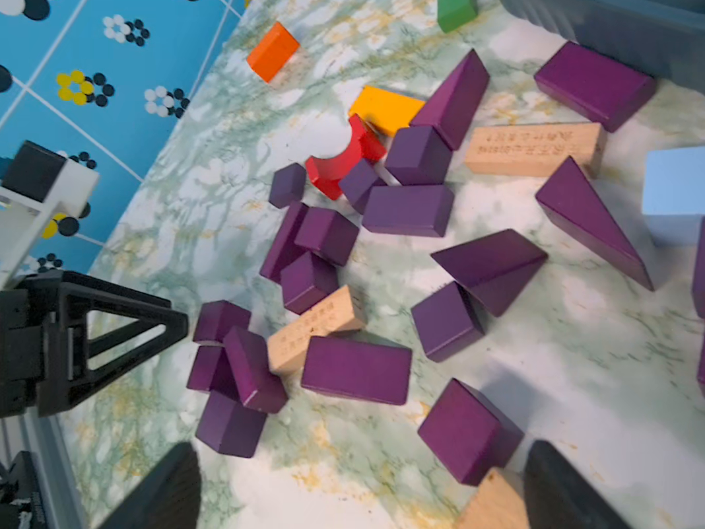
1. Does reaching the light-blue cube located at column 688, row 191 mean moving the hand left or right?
Right
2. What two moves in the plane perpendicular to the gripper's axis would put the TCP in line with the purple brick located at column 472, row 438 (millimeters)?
50 mm to the right; 73 mm down
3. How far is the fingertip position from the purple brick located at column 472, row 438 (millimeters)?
110 mm
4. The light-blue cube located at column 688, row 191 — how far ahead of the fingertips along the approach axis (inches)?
4.0 in
